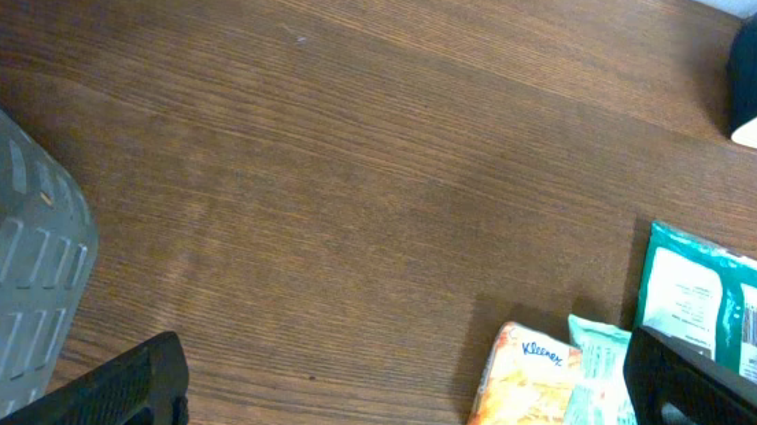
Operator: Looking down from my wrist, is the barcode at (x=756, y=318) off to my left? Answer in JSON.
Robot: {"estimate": false}
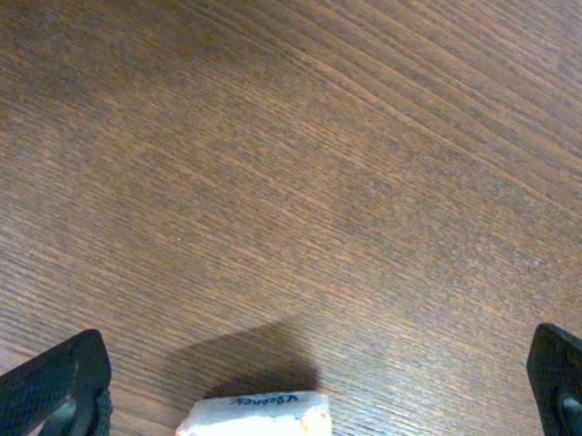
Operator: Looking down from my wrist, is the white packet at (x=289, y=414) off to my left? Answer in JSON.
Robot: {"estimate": true}
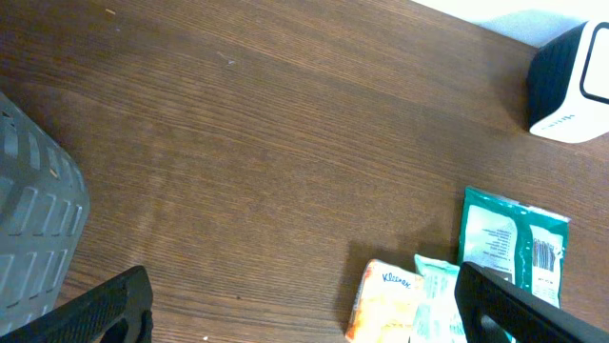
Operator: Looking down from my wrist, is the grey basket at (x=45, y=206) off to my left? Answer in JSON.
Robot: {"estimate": true}
